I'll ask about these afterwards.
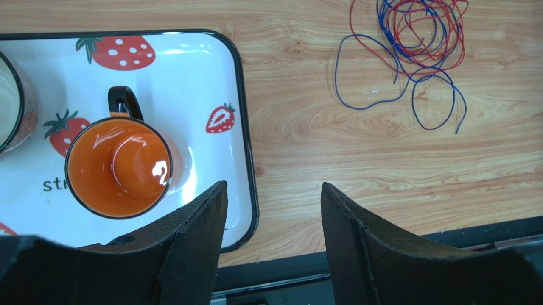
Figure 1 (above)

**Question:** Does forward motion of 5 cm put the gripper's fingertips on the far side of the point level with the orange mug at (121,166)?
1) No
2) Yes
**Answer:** 1)

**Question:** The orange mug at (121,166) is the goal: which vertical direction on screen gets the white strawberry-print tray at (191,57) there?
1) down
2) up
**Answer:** 1)

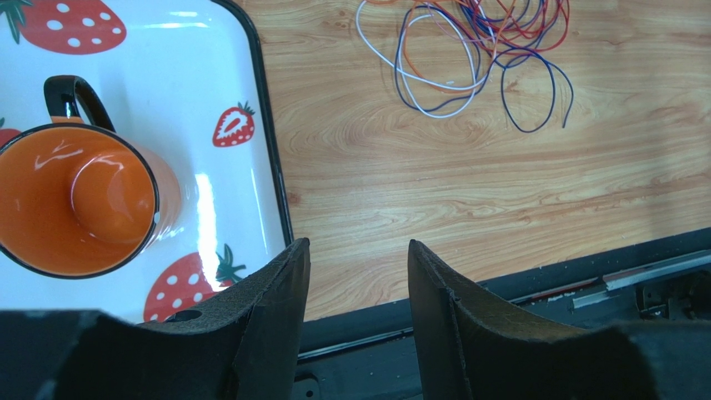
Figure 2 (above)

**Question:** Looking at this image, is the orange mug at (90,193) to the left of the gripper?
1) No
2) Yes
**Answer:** 2)

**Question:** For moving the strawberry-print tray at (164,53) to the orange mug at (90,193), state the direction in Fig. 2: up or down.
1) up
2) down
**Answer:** 2)

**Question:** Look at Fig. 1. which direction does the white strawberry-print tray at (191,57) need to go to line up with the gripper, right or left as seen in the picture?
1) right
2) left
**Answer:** 1)

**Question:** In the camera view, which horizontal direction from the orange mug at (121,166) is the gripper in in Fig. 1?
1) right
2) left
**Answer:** 1)

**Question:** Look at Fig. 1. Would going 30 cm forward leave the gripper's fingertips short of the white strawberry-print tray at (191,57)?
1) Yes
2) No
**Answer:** 2)

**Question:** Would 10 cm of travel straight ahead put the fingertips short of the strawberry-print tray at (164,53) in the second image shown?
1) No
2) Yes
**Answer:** 2)

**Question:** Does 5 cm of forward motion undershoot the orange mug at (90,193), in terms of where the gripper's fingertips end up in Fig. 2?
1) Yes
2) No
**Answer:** 1)

